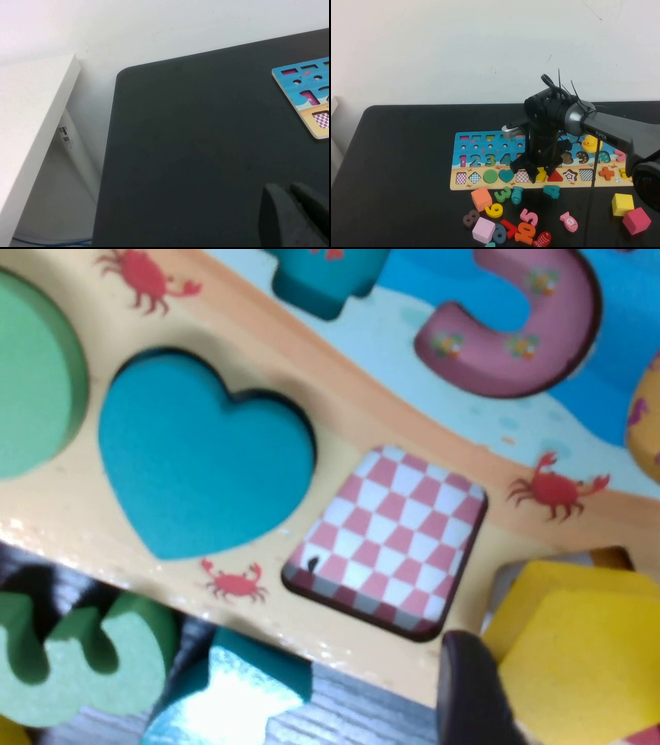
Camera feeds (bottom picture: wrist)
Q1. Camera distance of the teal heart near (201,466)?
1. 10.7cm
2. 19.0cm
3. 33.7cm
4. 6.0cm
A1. 1. 10.7cm

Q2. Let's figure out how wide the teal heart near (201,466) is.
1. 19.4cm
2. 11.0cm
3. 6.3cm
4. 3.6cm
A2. 4. 3.6cm

